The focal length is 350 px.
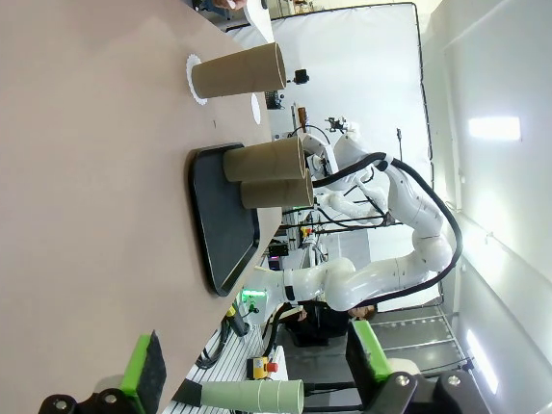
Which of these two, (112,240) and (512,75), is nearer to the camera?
(112,240)

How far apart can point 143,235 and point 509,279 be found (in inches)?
124.05

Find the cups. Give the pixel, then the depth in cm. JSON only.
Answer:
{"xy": [267, 158], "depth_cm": 66.7}

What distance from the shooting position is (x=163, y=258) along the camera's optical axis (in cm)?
43.7

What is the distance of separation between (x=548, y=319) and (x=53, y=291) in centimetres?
281.2

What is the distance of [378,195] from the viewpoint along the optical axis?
2.580m

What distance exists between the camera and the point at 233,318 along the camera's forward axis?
979 millimetres

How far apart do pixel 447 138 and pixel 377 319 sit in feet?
8.274

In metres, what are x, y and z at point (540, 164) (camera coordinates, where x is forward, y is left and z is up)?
(2.002, -1.922, 0.312)

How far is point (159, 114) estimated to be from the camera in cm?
46.0

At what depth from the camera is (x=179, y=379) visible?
431 mm

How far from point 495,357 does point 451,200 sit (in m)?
2.015

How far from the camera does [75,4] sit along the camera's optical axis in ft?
0.921

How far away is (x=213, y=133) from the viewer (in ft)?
2.173

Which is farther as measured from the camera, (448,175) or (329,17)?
(448,175)

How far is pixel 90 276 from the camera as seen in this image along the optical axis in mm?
297

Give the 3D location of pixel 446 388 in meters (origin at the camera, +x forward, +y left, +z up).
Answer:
(0.085, -0.051, -0.053)

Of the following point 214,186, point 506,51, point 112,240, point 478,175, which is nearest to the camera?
point 112,240
